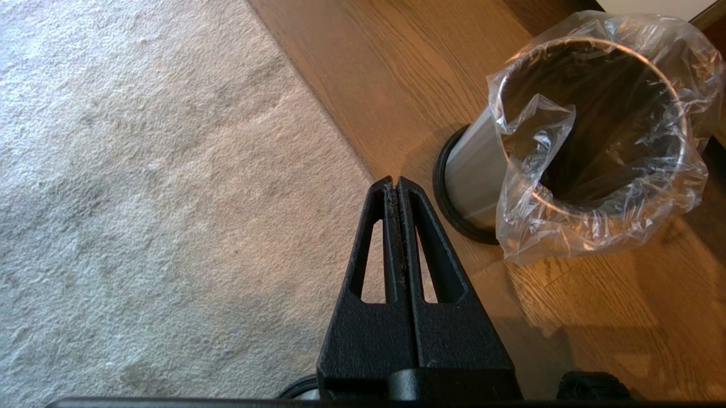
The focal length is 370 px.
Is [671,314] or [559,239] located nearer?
[559,239]

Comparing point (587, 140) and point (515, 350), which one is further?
point (515, 350)

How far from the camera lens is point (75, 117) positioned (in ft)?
2.359

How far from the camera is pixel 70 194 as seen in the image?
2.300 ft

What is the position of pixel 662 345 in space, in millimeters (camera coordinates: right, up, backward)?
(537, -244, -649)

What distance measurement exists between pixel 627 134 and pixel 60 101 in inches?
37.90

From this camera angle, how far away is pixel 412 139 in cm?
70.8

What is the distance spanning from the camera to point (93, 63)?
28.83 inches

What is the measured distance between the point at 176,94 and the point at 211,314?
0.431 metres

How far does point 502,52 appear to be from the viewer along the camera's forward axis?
0.724 m

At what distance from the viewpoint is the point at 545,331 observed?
2.158 feet

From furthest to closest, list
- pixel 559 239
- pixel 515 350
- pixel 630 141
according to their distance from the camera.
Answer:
pixel 515 350, pixel 630 141, pixel 559 239

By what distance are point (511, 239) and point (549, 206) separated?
0.051 meters

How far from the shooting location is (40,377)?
66.1cm

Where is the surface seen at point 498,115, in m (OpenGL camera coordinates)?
(0.141, 0.095, -0.378)

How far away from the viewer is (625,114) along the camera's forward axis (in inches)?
17.21

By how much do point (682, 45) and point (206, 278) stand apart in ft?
2.415

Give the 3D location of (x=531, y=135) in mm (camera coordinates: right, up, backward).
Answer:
(172, 74, -370)

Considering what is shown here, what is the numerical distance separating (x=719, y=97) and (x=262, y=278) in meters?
0.658

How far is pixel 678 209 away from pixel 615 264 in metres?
0.352

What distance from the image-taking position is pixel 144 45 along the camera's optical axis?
736 millimetres

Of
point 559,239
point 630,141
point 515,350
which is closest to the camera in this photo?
point 559,239

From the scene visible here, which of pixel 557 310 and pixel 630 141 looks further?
pixel 557 310
